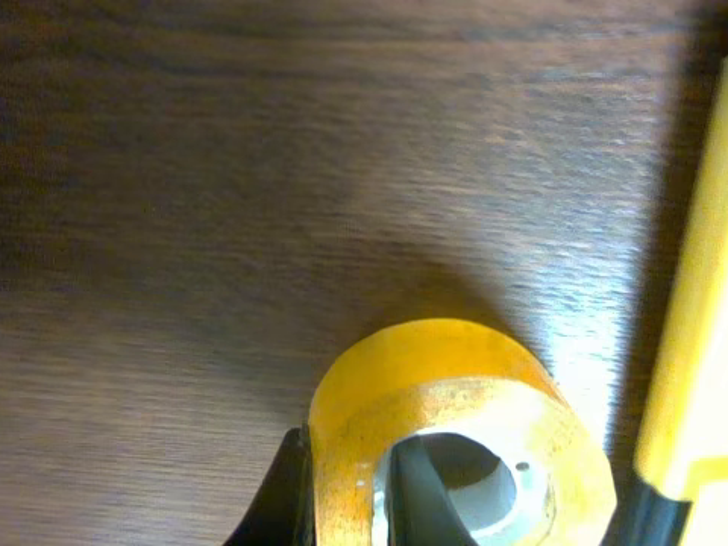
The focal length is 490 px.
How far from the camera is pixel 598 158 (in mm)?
83

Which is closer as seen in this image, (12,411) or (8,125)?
(8,125)

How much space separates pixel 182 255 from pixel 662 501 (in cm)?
9.9

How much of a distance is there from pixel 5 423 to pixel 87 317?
3.8 centimetres

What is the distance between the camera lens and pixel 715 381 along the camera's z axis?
0.080 meters

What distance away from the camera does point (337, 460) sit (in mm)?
79

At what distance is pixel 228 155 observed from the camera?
8.6 cm

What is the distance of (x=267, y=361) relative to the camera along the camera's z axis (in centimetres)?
10.0

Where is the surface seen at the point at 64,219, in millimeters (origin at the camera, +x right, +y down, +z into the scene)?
(-57, -10, 92)

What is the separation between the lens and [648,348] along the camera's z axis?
9.5cm

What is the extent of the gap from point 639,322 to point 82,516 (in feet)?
0.440

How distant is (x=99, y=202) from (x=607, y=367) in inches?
4.01

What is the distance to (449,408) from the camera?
7.7 centimetres

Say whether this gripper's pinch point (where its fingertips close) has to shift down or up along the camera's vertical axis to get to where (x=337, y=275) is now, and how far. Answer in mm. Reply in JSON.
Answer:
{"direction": "up", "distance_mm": 34}

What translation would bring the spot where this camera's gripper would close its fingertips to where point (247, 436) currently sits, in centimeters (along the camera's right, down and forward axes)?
(-2.4, 0.1, 1.2)

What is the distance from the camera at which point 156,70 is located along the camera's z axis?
0.267ft

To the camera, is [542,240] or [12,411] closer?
[542,240]

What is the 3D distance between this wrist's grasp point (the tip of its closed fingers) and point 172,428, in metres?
0.043

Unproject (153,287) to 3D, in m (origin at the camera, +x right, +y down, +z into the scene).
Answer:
(-0.041, 0.003, 0.096)

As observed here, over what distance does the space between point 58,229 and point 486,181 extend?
8.0cm

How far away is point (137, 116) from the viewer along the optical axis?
8.4 centimetres

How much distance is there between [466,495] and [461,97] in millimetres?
80

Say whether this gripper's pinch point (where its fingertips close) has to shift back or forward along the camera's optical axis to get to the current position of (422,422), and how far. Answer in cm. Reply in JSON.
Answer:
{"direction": "back", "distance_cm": 1.7}

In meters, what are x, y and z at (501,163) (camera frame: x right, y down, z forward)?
(0.023, -0.019, 0.084)

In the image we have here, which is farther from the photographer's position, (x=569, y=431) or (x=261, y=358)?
(x=261, y=358)
